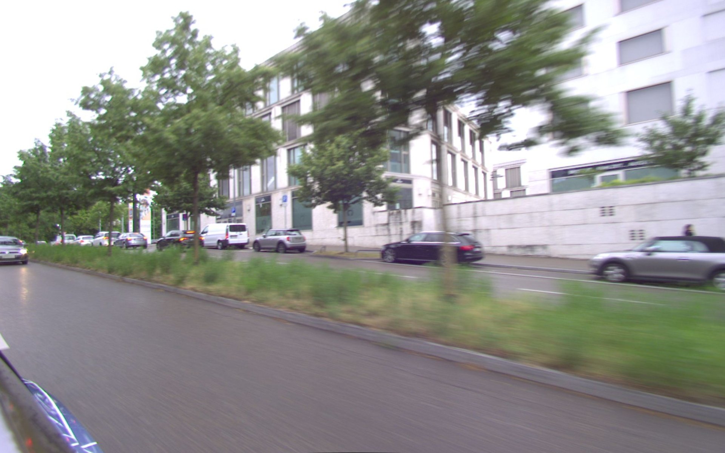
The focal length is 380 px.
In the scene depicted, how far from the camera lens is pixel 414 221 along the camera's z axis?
24517 mm

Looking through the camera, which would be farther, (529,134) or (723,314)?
(529,134)

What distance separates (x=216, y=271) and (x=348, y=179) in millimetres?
11005

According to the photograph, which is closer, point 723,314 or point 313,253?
point 723,314

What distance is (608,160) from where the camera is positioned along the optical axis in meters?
21.7

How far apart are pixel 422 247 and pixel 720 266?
29.4ft

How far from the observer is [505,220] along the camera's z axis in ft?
67.8

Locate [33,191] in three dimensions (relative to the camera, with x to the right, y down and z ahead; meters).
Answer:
(-19.18, -1.92, 22.37)

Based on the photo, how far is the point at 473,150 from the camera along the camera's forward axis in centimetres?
4474

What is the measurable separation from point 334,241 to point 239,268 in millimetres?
18996

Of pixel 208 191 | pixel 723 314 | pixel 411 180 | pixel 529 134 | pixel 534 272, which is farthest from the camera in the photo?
pixel 208 191

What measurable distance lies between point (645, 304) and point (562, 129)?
2.55 m

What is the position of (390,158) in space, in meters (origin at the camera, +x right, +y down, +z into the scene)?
(1.67, -3.24, 18.77)

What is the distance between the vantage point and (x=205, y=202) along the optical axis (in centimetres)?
3135

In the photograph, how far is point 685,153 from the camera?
51.7ft

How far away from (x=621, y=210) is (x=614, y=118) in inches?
566

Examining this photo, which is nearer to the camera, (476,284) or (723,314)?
(723,314)

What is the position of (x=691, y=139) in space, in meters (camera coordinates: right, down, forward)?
(14.42, -3.57, 16.24)

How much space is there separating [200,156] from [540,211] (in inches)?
654

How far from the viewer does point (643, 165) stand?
2056 cm

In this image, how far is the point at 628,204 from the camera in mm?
17055

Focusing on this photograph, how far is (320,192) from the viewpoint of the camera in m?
19.7

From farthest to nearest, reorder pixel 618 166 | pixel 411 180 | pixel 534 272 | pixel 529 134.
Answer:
pixel 411 180 → pixel 618 166 → pixel 534 272 → pixel 529 134
